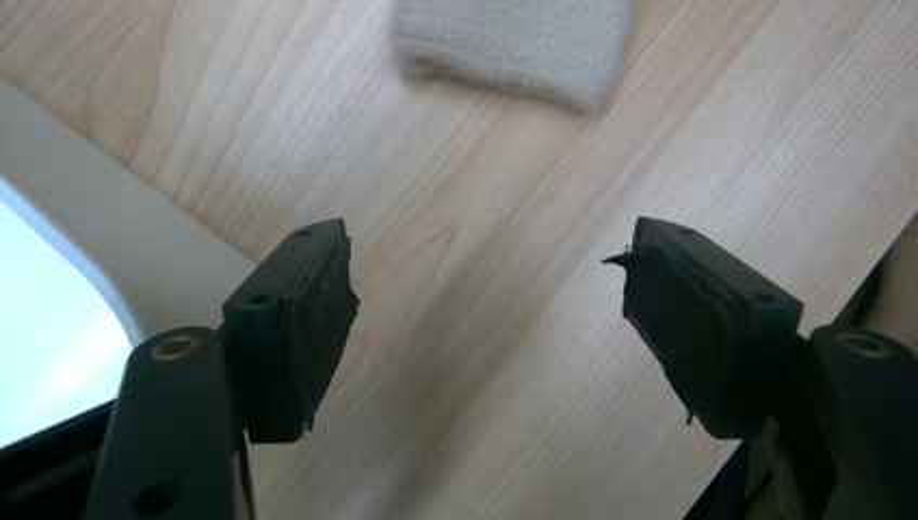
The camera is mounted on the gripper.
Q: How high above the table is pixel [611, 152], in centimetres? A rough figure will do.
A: 0
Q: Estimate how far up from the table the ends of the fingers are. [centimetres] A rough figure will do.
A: 5
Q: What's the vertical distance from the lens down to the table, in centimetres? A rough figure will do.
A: 16
